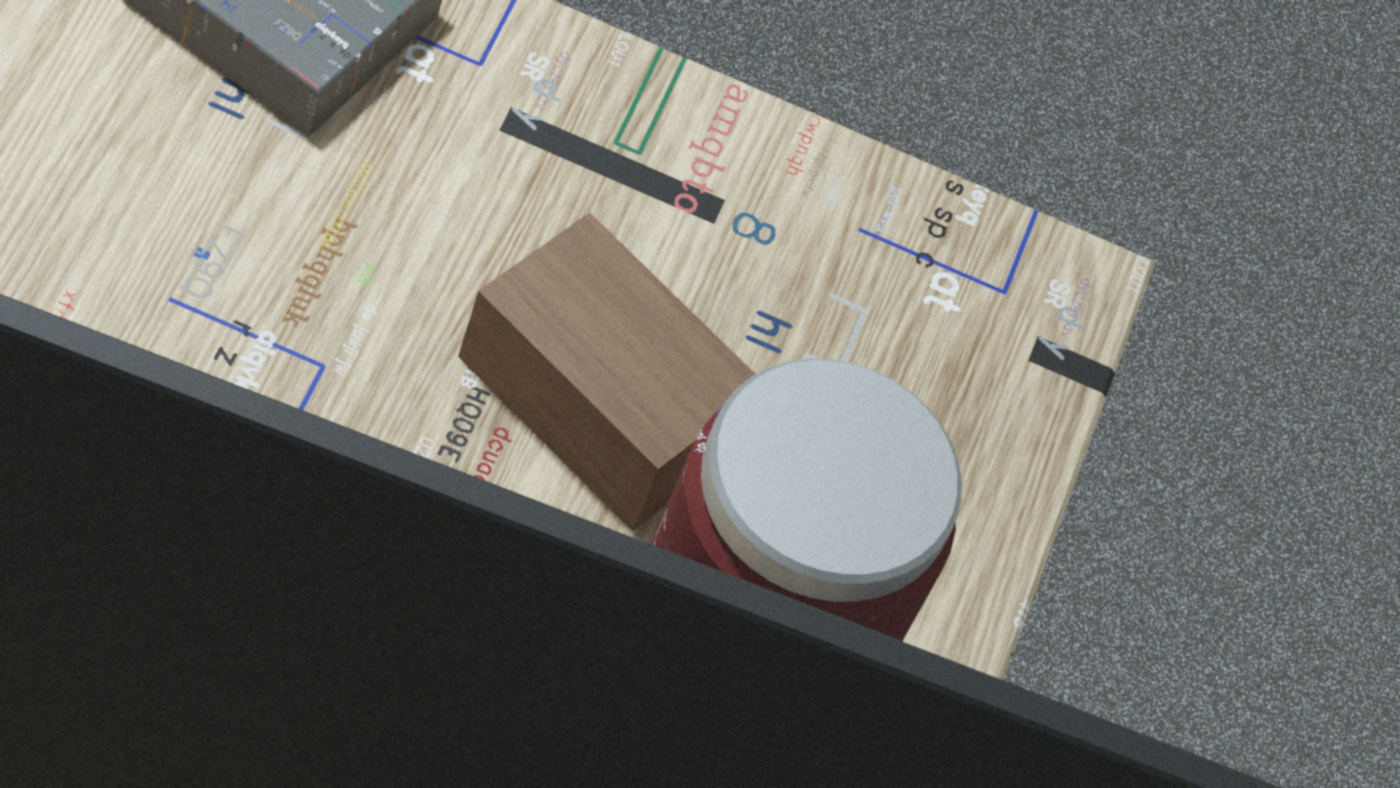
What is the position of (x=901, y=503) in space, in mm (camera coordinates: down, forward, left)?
(32, 1119, -59)

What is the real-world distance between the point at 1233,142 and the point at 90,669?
5.839 ft

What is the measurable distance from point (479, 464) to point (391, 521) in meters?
0.503

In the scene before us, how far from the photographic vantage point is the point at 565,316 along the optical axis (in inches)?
49.38

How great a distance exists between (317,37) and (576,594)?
578mm

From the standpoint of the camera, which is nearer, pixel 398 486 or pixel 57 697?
pixel 398 486

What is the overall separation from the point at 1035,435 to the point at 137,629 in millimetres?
548

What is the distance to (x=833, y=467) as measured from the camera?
44.11 inches

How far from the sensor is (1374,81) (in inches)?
102.39

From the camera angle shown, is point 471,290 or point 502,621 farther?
point 471,290

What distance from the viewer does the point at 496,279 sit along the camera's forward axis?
125.6 cm

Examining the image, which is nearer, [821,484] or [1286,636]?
[821,484]

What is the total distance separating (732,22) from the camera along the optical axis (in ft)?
8.217

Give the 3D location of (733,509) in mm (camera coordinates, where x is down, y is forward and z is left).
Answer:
(33, 1106, -10)

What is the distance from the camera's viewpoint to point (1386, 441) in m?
2.442

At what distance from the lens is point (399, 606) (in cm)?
78.8

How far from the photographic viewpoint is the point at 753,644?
759 millimetres
